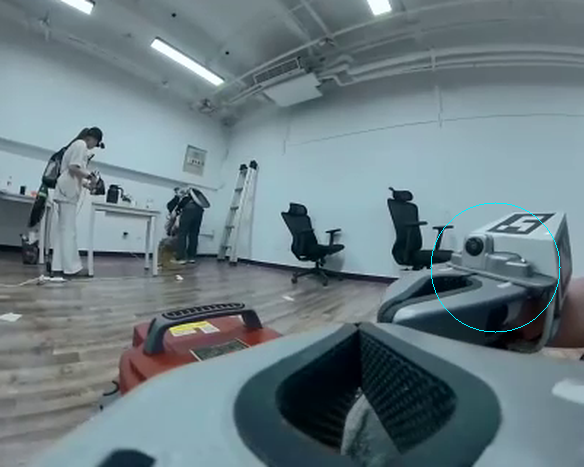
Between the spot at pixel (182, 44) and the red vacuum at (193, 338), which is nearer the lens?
The red vacuum at (193, 338) is closer to the camera.

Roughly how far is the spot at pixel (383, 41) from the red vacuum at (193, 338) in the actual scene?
Approximately 3.65 m.

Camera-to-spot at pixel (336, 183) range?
The spot at pixel (336, 183) sits about 3.28 m away.

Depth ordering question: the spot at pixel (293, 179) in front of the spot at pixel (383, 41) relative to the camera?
No

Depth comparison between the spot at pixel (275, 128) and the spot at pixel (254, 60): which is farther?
The spot at pixel (275, 128) is farther.

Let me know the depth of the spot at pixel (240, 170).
I'd estimate 4.63 m.

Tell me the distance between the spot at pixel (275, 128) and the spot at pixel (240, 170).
Roughly 1.14 m.

